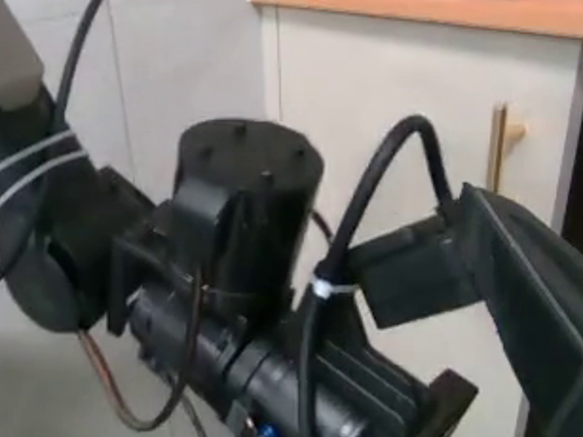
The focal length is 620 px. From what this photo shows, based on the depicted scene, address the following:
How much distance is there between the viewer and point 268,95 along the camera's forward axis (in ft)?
2.908

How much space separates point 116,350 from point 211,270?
719 millimetres

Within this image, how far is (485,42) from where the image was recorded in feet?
1.920

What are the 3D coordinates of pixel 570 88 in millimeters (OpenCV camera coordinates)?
(218, -104, 538)

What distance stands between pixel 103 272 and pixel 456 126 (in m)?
0.433

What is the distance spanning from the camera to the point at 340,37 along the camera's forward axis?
73.4 cm

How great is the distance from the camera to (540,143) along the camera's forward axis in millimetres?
571

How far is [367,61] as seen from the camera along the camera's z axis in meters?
0.711

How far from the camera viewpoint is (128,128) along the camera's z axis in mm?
789

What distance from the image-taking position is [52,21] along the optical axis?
0.698 meters

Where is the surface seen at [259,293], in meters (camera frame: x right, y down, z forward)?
(-0.014, 0.032, 0.264)

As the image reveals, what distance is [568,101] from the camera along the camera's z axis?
0.543 m

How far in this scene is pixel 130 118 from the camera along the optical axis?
30.93 inches

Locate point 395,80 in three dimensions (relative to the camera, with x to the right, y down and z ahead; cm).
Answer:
(10.6, -14.6, 68.4)
